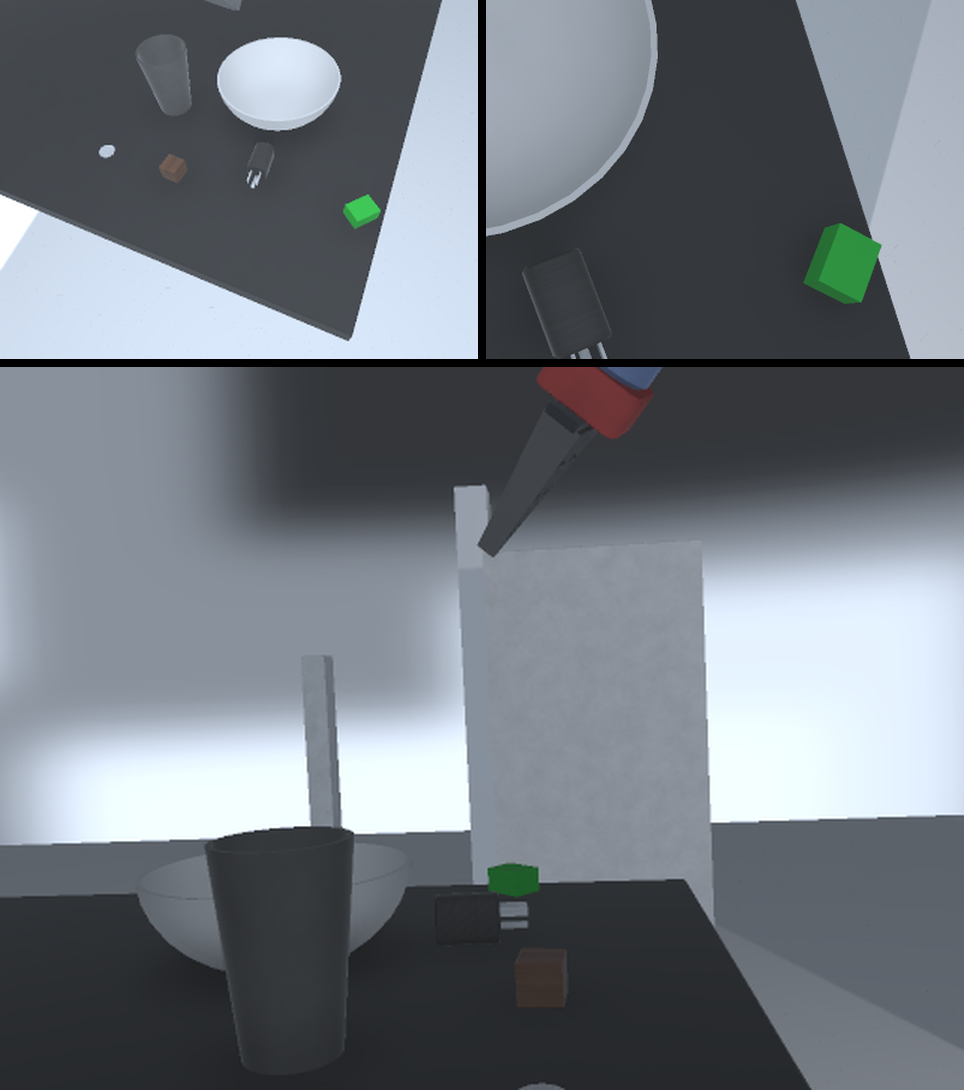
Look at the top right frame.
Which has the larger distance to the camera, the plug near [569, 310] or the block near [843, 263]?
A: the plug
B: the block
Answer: B
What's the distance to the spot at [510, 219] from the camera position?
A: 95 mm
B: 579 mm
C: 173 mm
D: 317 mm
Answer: D
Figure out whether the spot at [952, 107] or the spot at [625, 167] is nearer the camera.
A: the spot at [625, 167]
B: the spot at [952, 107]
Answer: A
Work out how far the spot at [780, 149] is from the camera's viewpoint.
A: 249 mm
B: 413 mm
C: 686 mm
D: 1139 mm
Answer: B
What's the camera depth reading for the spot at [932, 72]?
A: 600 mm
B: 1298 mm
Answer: B
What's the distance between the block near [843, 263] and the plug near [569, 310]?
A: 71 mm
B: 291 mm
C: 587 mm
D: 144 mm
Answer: D
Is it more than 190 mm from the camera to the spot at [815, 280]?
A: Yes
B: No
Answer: A
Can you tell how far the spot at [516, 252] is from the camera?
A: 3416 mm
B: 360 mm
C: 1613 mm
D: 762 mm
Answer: B
